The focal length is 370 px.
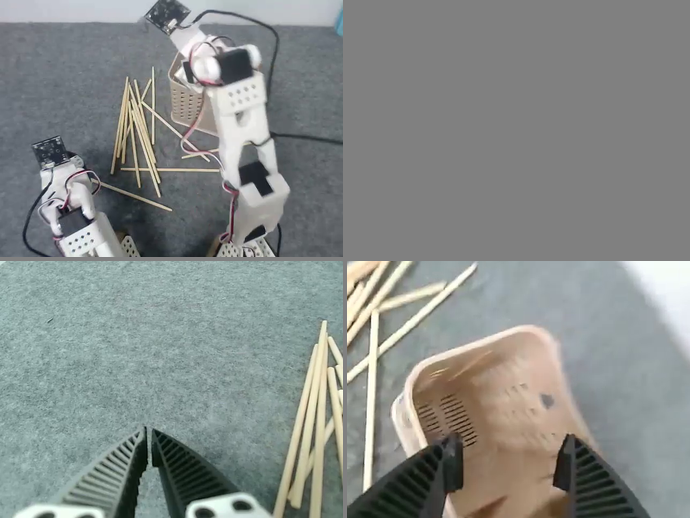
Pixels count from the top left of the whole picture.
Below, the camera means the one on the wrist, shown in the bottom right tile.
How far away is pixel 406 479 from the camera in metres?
0.10

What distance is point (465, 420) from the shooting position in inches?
11.73

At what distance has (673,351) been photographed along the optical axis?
0.41 m

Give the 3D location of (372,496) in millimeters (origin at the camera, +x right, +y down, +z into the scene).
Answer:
(-37, 27, 92)

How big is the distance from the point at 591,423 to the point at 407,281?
0.703 feet

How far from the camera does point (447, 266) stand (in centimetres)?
32.2

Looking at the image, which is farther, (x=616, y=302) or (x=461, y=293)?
(x=616, y=302)

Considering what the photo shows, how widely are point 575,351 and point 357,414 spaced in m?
0.21

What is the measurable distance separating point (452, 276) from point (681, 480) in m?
0.31

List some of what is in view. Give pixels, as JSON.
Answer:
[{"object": "basket", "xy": [493, 394]}]

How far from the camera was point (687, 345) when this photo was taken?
1.374 feet

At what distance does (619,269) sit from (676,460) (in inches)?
8.16

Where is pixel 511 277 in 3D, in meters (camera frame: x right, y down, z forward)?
(-0.007, -0.105, 0.344)

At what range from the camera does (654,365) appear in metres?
0.40

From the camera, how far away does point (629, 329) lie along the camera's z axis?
0.39 m

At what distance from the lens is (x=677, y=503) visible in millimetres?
393

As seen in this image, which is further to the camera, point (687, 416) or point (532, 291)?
point (687, 416)

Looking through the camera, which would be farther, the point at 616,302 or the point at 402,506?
the point at 616,302
